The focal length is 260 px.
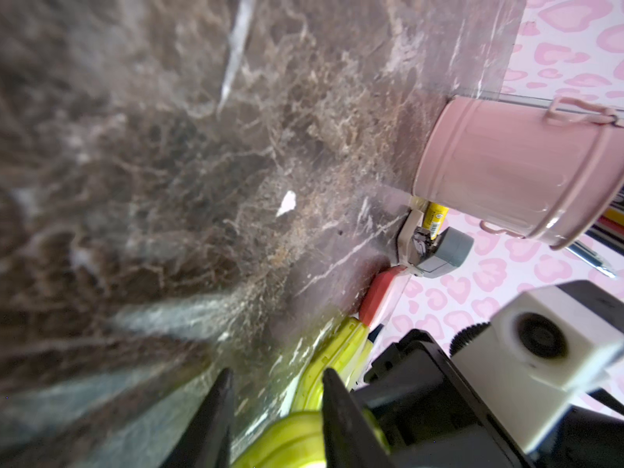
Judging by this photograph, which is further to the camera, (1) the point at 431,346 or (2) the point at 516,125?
(2) the point at 516,125

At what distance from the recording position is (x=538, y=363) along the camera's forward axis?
0.139 meters

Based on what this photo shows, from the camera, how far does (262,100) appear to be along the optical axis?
0.065 m

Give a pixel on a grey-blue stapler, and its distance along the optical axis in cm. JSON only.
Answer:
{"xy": [435, 251], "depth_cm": 30.3}

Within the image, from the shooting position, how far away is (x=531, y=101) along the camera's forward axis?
0.693 metres

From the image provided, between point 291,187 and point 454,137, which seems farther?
point 454,137

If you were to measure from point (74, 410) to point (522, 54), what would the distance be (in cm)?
73.8

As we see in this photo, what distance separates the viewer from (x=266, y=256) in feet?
0.316

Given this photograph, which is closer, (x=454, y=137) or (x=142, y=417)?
(x=142, y=417)

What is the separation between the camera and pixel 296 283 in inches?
5.11

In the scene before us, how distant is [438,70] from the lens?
18.2cm

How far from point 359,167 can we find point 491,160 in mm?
142

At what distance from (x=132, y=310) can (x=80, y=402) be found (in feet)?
0.076

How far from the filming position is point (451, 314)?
0.811 m

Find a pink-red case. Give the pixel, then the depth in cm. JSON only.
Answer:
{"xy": [378, 296], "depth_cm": 28.5}

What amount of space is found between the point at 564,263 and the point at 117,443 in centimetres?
91.3

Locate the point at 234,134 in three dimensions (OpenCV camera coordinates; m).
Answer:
(-0.019, -0.023, 0.062)

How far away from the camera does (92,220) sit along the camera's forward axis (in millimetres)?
42

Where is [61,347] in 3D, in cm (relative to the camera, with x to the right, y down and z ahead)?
(-5.0, 2.1, 4.6)
